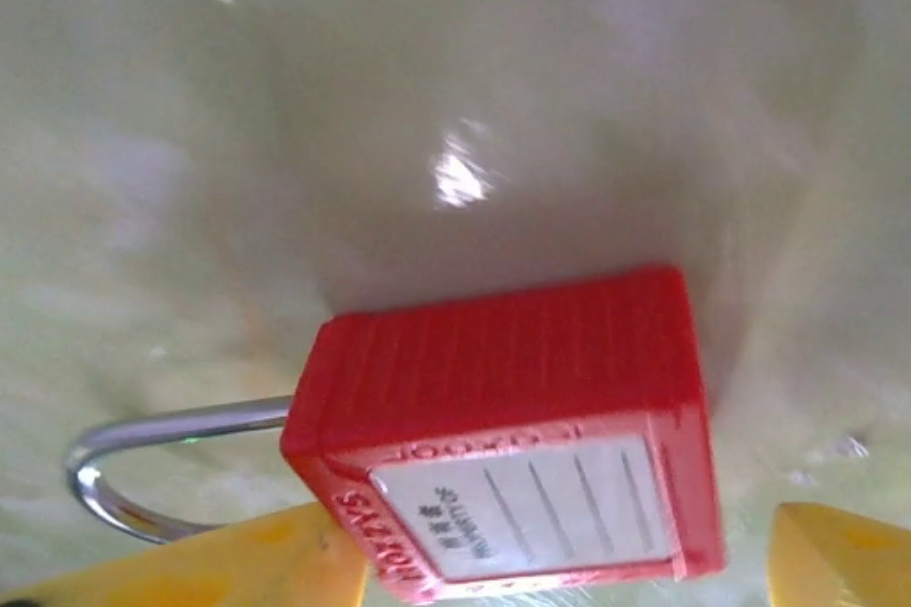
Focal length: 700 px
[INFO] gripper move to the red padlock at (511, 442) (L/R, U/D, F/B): 6 mm to the left; 22 mm up; 14 mm back
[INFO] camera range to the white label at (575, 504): 80 mm
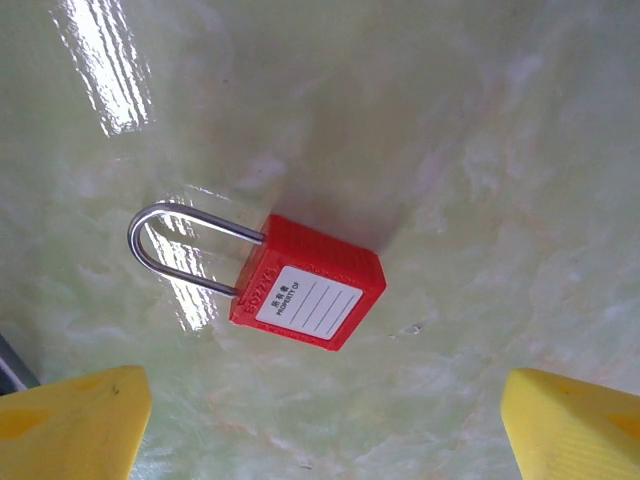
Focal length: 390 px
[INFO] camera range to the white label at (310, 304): 139 mm
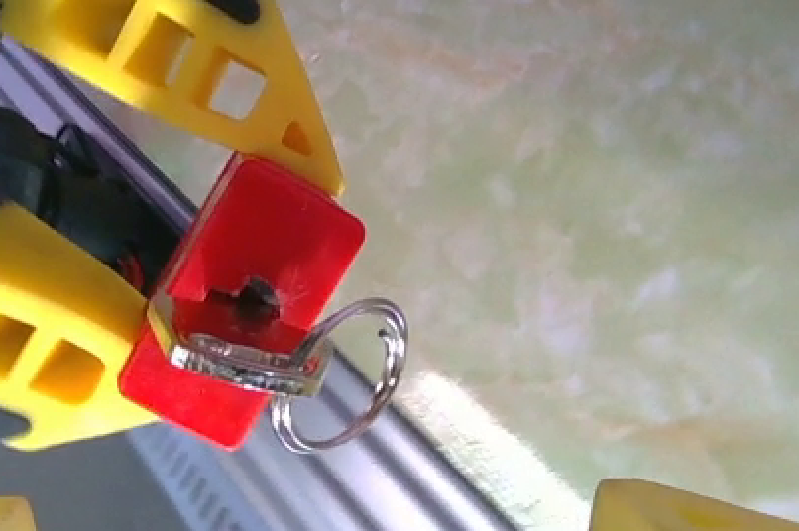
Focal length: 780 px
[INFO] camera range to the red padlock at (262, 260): 106 mm
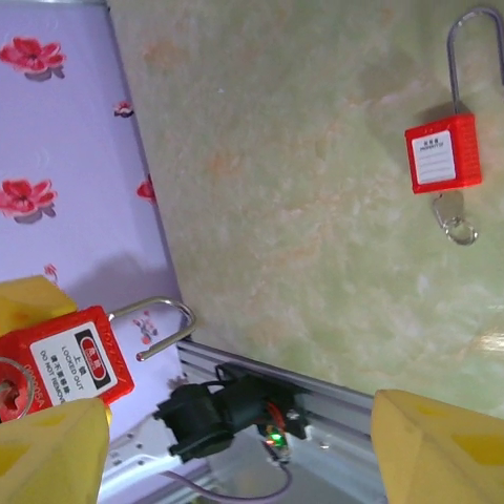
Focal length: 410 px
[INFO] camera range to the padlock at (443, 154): 259 mm
